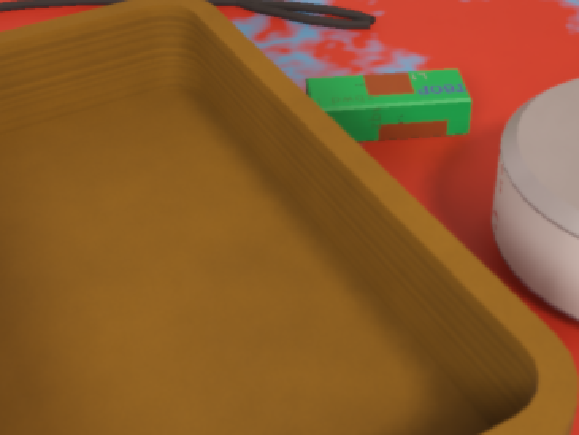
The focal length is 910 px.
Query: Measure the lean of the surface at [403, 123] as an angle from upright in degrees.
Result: 0
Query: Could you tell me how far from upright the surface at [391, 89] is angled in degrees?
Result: 90
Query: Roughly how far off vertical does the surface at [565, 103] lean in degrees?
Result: 90
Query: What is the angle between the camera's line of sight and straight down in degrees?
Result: 50
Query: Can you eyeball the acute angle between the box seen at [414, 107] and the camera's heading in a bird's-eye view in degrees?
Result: 87
